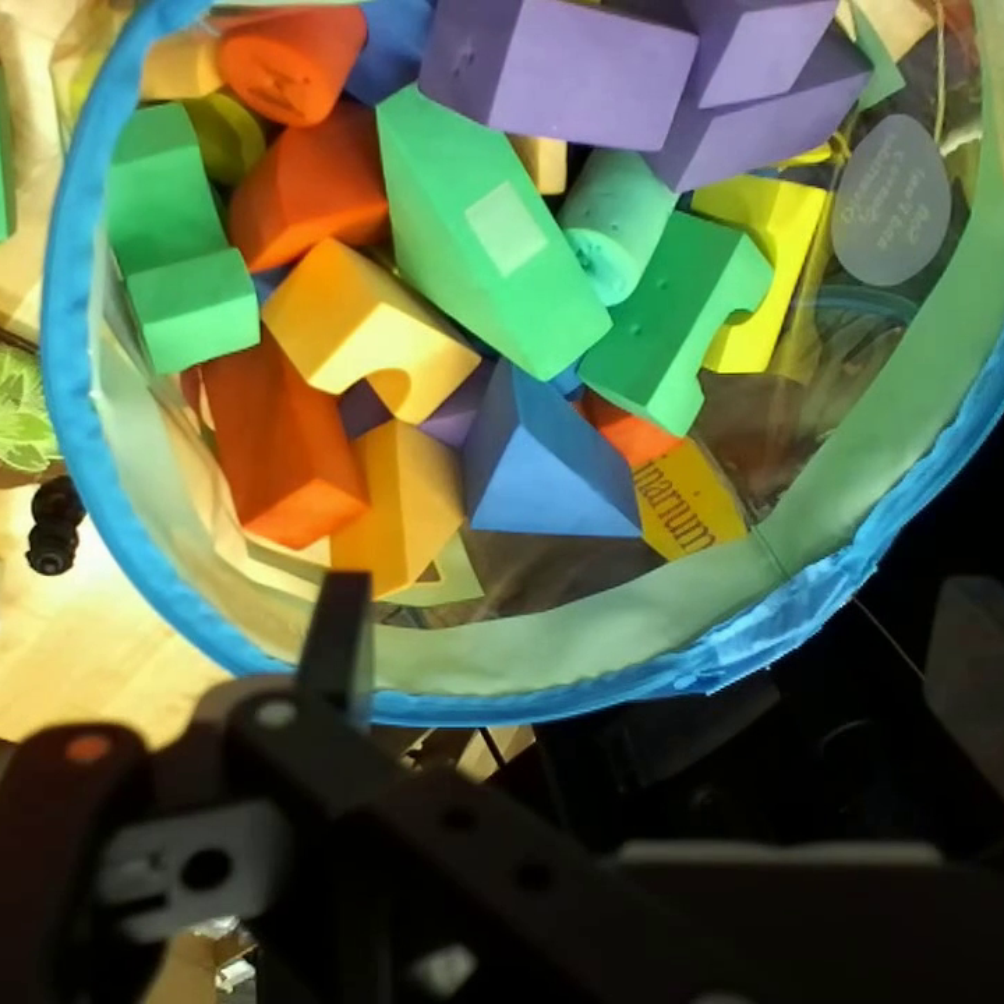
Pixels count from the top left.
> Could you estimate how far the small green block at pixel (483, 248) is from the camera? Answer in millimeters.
Its depth is about 350 millimeters.
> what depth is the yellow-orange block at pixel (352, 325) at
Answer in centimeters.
Depth: 34.6 centimeters.
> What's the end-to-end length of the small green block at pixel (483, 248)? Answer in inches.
Estimated 4.5 inches.
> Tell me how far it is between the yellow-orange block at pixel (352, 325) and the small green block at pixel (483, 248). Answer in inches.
I'd say 2.1 inches.
